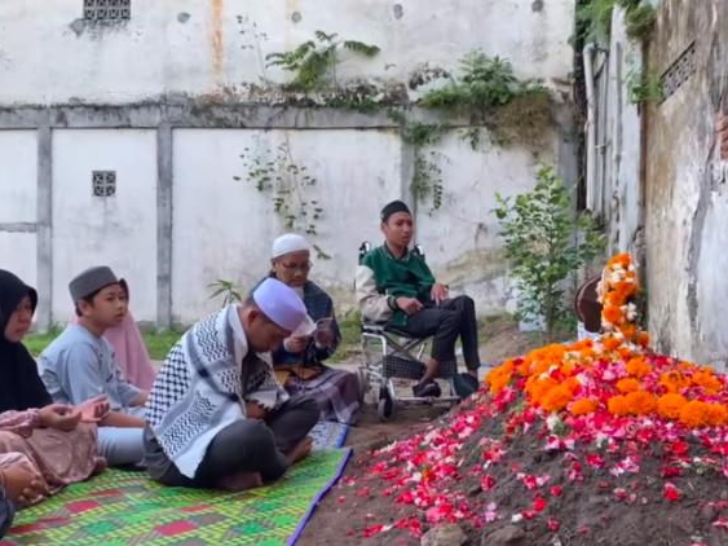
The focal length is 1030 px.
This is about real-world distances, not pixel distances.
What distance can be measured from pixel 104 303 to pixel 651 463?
10.2 feet

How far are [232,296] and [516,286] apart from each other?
3.66 metres

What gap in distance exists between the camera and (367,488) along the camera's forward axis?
15.8 ft

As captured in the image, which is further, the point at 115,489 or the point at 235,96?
the point at 235,96

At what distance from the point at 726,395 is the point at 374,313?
3008 mm

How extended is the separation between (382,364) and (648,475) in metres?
3.63

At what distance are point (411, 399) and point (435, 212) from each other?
19.5 feet

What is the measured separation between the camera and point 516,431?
4.52 m

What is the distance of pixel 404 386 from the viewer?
27.6 feet

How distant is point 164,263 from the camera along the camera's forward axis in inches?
521

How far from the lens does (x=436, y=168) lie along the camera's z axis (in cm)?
1269

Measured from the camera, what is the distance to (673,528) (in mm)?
3480

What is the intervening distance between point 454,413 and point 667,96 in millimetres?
3474

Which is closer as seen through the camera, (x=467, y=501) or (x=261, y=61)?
(x=467, y=501)

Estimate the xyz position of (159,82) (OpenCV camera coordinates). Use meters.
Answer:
(-2.63, -2.46, 13.23)

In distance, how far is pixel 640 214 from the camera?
8.55m

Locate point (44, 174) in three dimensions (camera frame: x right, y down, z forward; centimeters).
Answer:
(-415, -128, 1334)

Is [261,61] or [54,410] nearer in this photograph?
[54,410]

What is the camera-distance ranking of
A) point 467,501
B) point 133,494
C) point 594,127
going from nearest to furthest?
point 467,501 < point 133,494 < point 594,127

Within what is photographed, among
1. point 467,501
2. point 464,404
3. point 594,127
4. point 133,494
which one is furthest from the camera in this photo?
point 594,127

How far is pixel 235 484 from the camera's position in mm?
4958

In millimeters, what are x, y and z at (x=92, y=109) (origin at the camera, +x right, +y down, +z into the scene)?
(-3509, -2114, 13272)

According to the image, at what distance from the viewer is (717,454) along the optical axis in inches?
153
